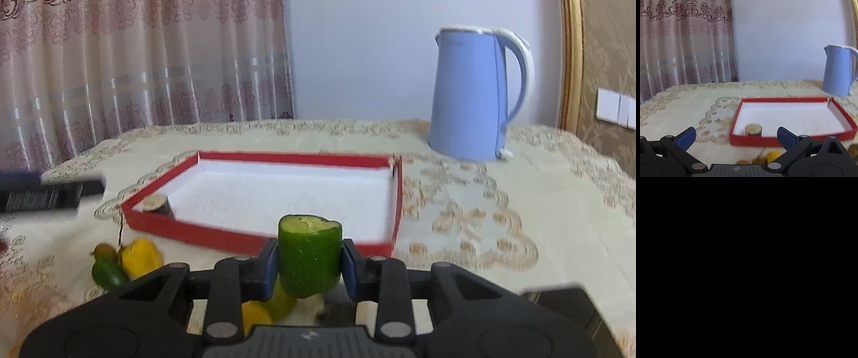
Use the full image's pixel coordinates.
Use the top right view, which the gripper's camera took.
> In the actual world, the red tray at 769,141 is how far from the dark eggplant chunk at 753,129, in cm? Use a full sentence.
The dark eggplant chunk at 753,129 lies at a distance from the red tray at 769,141 of about 4.2 cm.
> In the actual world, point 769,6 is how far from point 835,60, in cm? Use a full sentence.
Point 835,60 lies at a distance from point 769,6 of about 98.1 cm.
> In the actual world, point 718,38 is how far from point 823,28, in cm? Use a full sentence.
Point 823,28 lies at a distance from point 718,38 of about 106.7 cm.
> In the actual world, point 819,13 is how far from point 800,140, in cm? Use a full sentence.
Point 800,140 lies at a distance from point 819,13 of about 136.2 cm.
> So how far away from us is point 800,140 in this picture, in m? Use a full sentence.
Point 800,140 is at a depth of 0.086 m.
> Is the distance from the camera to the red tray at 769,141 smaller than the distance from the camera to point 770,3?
Yep
